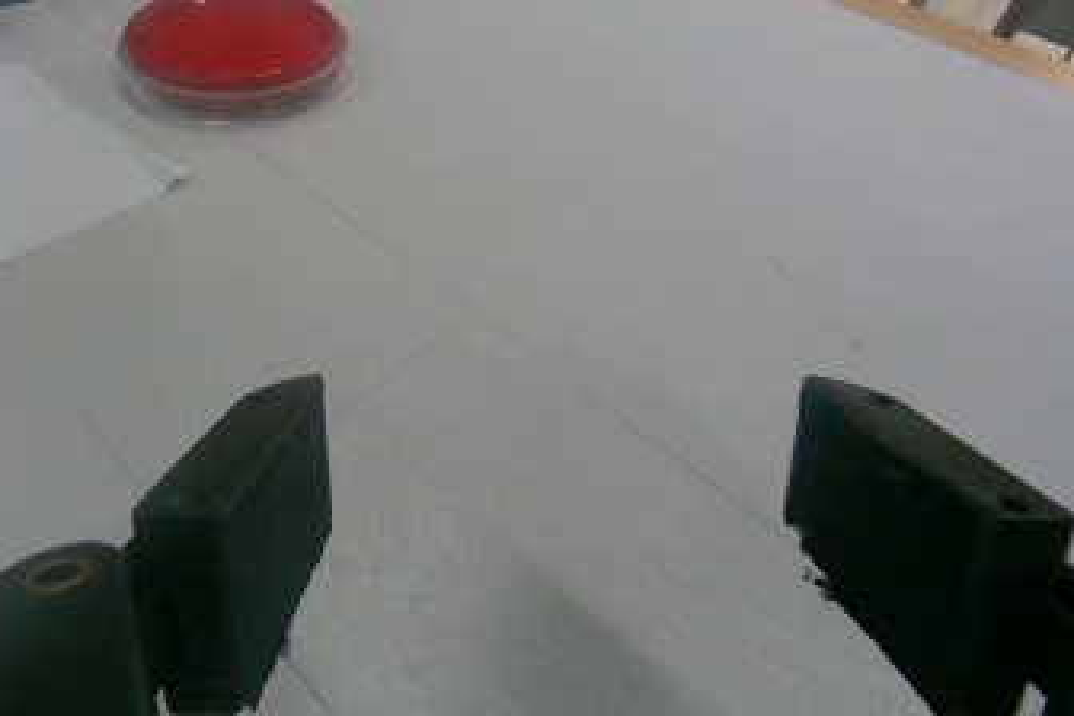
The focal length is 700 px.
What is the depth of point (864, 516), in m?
0.082
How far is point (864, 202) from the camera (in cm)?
24.3
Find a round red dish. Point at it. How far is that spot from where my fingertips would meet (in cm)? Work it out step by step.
Where the fingertips would meet: at (552, 423), depth ≈ 11.2 cm
Round red dish: at (231, 59), depth ≈ 24.2 cm
Forward = object depth - fingertip depth = 24.2 - 11.2 = 13.0 cm
Right of the fingertips ≈ -10.2 cm
Down from the fingertips ≈ -12.0 cm
Total distance = sqrt(forward^2 + right^2 + down^2) = sqrt(13.0^2 + (-10.2)^2 + (-12.0)^2) = 20.4 cm
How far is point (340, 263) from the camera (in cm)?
20.0
